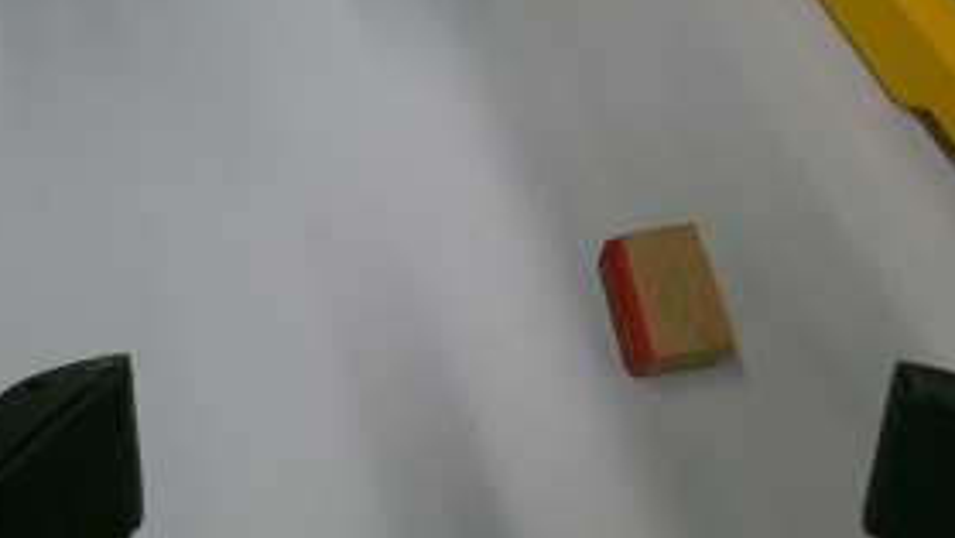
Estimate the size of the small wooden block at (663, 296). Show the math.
Actual span ≈ 3.8 cm
Opposite edges: (647, 229), (682, 369)
Span in the image = sqrt((682 - 647)^2 + (369 - 229)^2) = 144 px
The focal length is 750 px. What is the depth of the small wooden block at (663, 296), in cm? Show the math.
Depth = focal length * actual span / span in the image = 750 * 3.8 / 144 = 19.8 cm
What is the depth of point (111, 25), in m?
0.25
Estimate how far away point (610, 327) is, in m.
0.20
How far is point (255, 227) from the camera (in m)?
0.22
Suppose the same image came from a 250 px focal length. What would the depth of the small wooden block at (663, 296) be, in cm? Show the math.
Depth = focal length * actual span / span in the image = 250 * 3.8 / 144 = 6.6 cm
